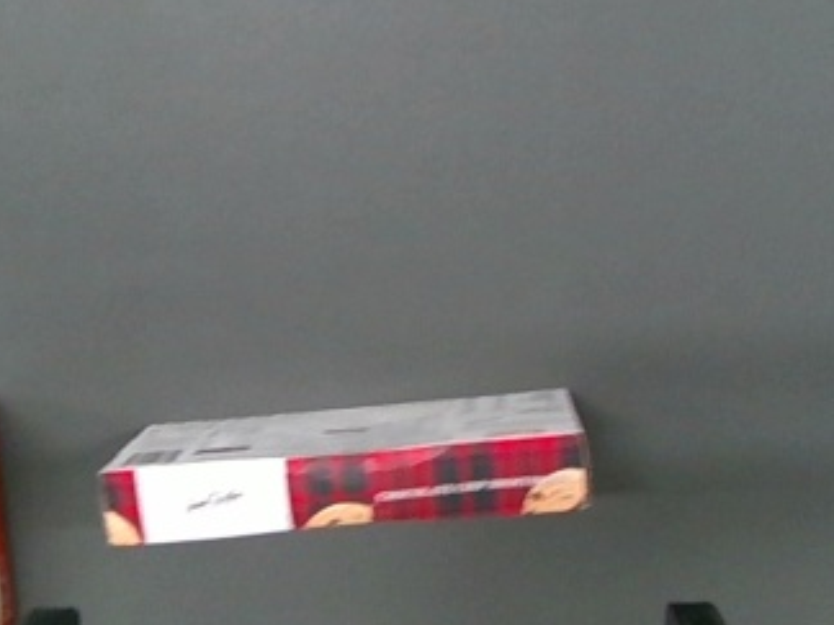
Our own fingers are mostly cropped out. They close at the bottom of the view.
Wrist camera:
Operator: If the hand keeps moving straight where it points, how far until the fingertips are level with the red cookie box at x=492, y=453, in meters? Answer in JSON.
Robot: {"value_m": 0.306}
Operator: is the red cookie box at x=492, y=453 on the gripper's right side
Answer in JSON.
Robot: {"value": true}
